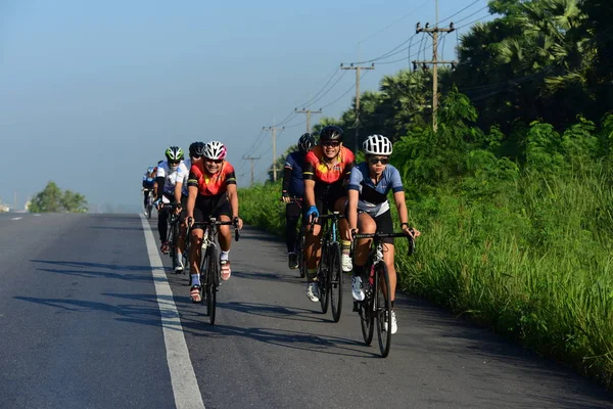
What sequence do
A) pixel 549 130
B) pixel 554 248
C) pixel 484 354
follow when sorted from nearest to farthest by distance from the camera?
pixel 484 354, pixel 554 248, pixel 549 130

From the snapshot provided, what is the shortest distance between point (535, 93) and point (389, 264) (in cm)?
3312

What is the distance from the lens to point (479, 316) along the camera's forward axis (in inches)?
396

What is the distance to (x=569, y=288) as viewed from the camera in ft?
30.0

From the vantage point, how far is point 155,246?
19.5 metres

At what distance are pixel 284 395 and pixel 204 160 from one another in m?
4.48

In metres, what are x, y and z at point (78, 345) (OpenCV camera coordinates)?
(-1.96, 1.21, 8.28)

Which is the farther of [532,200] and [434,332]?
[532,200]

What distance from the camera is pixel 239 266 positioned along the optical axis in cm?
1561

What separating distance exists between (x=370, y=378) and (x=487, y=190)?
36.6 ft

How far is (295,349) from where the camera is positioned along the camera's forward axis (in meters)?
8.22

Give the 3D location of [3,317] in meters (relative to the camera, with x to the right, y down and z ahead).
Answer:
(-3.09, 1.15, 9.84)

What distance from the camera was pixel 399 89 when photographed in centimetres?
5969

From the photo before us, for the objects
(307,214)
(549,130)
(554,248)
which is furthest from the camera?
(549,130)

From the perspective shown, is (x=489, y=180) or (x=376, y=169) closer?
(x=376, y=169)

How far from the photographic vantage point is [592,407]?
6398mm

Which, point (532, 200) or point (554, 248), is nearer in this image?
point (554, 248)

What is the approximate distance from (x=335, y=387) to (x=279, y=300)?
4.70 m

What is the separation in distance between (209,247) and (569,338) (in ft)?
12.7

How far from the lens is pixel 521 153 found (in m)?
23.1

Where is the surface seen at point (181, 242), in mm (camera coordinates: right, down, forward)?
(-1713, 524, 13211)

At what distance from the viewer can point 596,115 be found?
33594mm

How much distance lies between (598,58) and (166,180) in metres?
23.3
